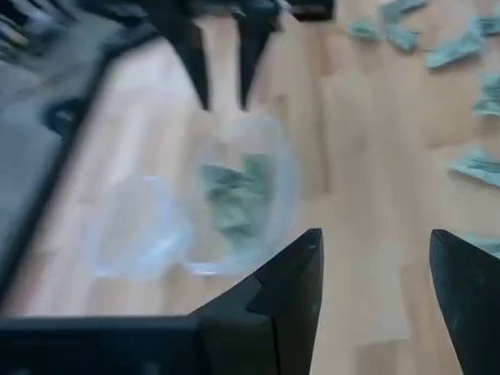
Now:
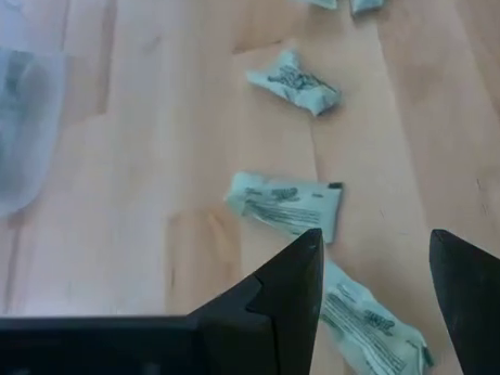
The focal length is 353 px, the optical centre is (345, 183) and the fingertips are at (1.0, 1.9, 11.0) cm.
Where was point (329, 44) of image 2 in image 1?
out of view
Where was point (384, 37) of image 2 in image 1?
out of view
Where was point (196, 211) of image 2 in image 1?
[422, 263]
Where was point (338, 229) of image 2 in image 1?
out of view
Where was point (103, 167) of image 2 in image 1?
[337, 233]
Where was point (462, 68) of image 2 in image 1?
out of view
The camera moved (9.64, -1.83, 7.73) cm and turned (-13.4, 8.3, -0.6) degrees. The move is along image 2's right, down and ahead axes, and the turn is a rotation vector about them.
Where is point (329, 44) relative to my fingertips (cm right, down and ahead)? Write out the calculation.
Match in image 1: out of view, so can't triangulate
Depth ≈ 19.8 cm
Right of the camera = (x − centre x) × depth / focal length = (329 − 345) × 19.8 / 353 = -0.9 cm
Down from the camera = (y − centre y) × depth / focal length = (44 − 183) × 19.8 / 353 = -7.8 cm
Offset = (right, down, depth) − fingertips = (-0.9, -7.8, 19.8) − (1.0, 1.9, 11.0) = (-1.9, -9.7, 8.8) cm
Would closing now pinch that exact spot? no
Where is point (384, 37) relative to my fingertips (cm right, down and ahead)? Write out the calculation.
Match in image 1: out of view, so can't triangulate
Depth ≈ 19.1 cm
Right of the camera = (x − centre x) × depth / focal length = (384 − 345) × 19.1 / 353 = 2.1 cm
Down from the camera = (y − centre y) × depth / focal length = (37 − 183) × 19.1 / 353 = -7.9 cm
Offset = (right, down, depth) − fingertips = (2.1, -7.9, 19.1) − (1.0, 1.9, 11.0) = (1.1, -9.8, 8.1) cm
Would closing now pinch that exact spot? no
